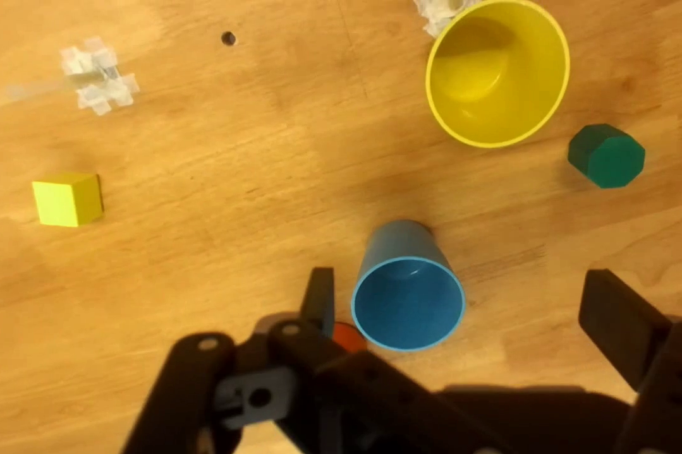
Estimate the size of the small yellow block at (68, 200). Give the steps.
Real span ≈ 4.2 cm
Edge pixels: (64, 172), (73, 226)
Span in the image = √((73 − 64)² + (226 − 172)²) = 55 px
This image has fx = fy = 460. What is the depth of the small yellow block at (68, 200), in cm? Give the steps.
Depth = focal length × real span ÷ span in the image = 460 × 4.2 ÷ 55 = 35.1 cm
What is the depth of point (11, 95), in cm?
33.4
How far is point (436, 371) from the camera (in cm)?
44.1
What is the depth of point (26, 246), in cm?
38.6
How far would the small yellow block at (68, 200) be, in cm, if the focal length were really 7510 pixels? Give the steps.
Depth = focal length × real span ÷ span in the image = 7510 × 4.2 ÷ 55 = 573.5 cm
